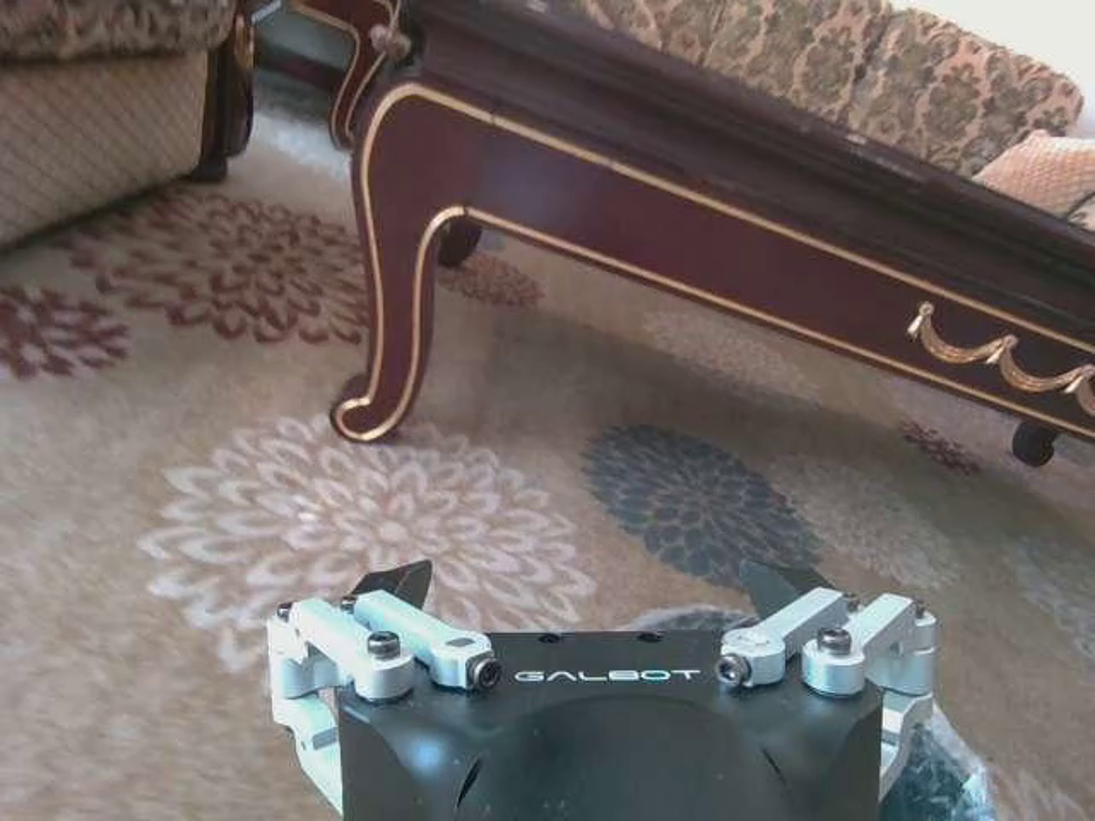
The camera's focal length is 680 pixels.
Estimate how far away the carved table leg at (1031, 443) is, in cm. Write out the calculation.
Real span ≈ 10.8 cm
Edge pixels: (1014, 438), (1053, 451)
Span in the image = √((1053 − 1014)² + (451 − 438)²) = 41 px
Depth = focal length × real span ÷ span in the image = 680 × 10.8 ÷ 41 = 179.1 cm
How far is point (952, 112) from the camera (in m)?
2.232
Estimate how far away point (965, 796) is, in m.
0.314
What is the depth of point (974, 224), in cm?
66.4
